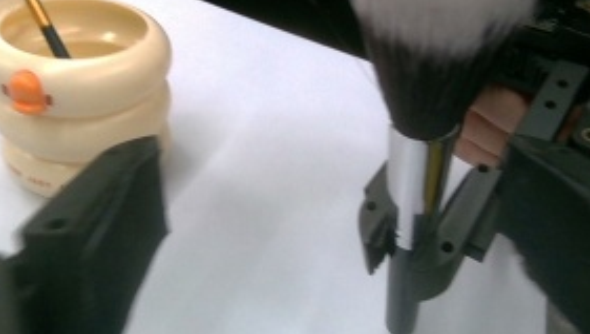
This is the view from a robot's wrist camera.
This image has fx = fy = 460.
* **the dark handle at x=404, y=295 depth:** 13.5 cm
* **camera-to-orange knob at x=28, y=91 distance:** 21.7 cm
* **farther from camera (the point at x=124, y=162 vs the point at x=169, y=11):** The point at x=169, y=11
* **deeper of the makeup brush at x=429, y=70 and the point at x=416, y=215:** The point at x=416, y=215
* **distant one of the point at x=290, y=1, the point at x=381, y=326:** The point at x=290, y=1
* **farther from camera (the point at x=427, y=43 vs the point at x=423, y=209):** The point at x=423, y=209
* **distance from the point at x=290, y=1 to the makeup brush at x=429, y=70:** 105.5 cm
* **the orange knob at x=28, y=91 distance from the dark handle at x=404, y=295:** 19.6 cm
